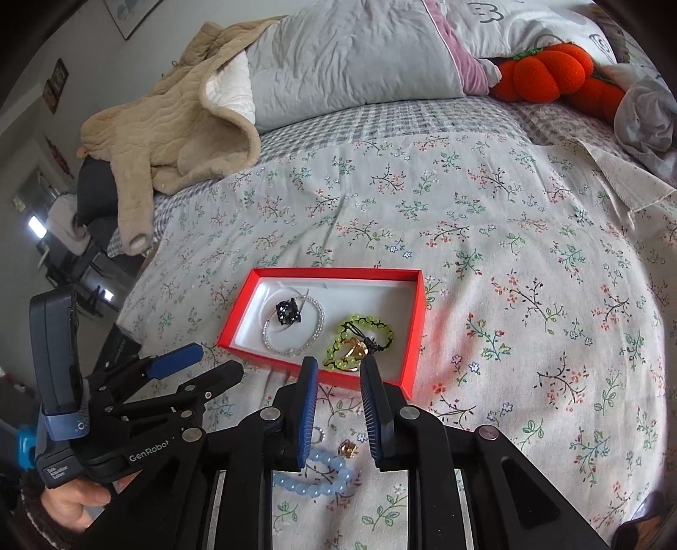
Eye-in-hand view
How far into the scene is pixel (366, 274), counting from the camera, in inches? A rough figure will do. Approximately 9 inches.
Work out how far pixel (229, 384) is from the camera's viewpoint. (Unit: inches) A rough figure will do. About 7 inches.
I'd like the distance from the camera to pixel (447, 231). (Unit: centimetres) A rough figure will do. I'd estimate 28 centimetres.
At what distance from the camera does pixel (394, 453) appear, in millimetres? Pixel (394, 453) sits about 64 millimetres away.
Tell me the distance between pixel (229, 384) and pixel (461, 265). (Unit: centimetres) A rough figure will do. Estimated: 24 centimetres.
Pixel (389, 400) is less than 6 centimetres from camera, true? Nope.
